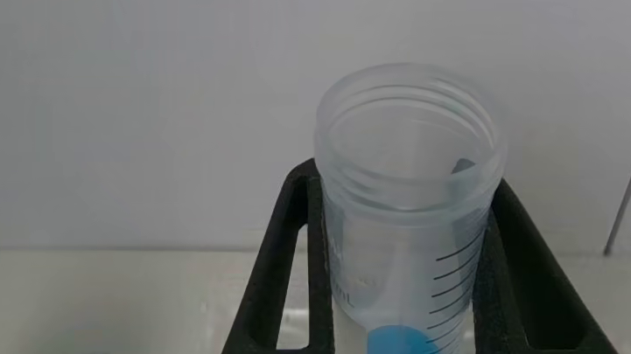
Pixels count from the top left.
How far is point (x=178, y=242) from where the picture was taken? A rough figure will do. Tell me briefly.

Roughly 341 mm from the viewpoint.

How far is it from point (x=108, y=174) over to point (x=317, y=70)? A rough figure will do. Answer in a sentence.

I get 134 mm.

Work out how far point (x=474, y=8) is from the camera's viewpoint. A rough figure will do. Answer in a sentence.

The depth is 227 mm.

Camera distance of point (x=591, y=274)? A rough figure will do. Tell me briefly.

Maybe 302 mm.

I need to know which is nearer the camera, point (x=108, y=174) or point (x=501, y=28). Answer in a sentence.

Point (x=501, y=28) is the nearer one.

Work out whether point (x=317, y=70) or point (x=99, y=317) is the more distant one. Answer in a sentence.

Point (x=99, y=317), it's more distant.

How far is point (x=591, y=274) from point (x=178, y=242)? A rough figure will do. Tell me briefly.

Approximately 238 mm.

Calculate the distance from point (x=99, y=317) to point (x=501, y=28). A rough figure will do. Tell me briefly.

Roughly 259 mm in a straight line.

